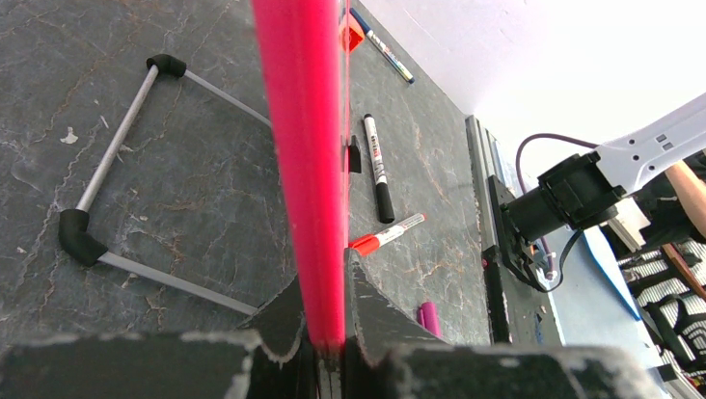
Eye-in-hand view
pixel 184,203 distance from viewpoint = 225 mm
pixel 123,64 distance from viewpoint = 246 mm
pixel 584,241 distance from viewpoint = 893 mm
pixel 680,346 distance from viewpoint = 3359 mm
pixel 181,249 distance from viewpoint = 209 mm
